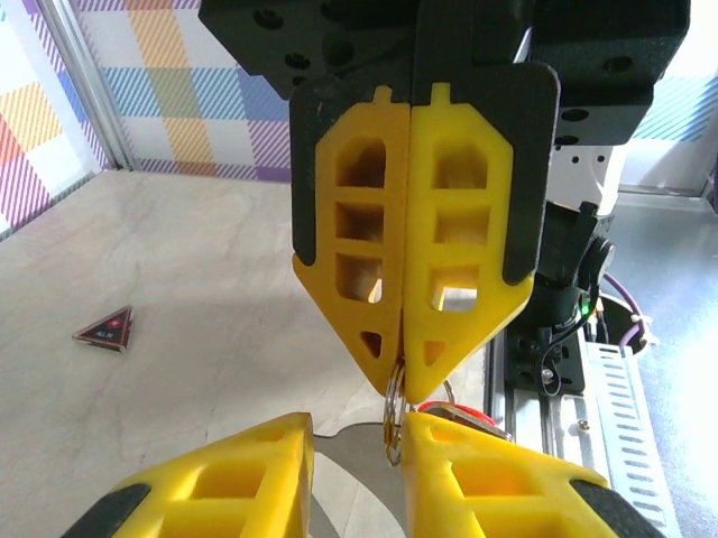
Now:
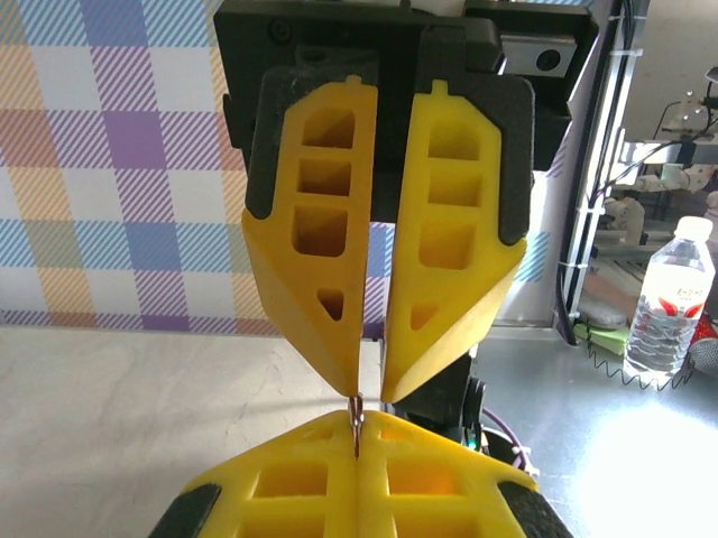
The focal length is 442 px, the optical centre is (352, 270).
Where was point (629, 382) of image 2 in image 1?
out of view
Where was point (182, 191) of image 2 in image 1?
hidden
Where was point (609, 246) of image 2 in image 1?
out of view
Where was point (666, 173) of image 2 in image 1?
out of view
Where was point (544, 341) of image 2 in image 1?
[688, 211]
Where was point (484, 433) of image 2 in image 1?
[600, 298]
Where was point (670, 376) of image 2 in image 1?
out of view
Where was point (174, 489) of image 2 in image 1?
[293, 317]
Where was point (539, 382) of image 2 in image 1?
[673, 254]
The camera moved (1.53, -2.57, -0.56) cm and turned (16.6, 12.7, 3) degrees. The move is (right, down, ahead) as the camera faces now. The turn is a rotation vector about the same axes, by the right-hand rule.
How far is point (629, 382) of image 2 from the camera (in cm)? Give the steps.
Same point in image 1: out of view, so can't triangulate
Estimated depth: about 60.3 cm
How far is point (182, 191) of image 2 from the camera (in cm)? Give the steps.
Same point in image 1: hidden, so can't triangulate
Estimated depth: about 71.0 cm
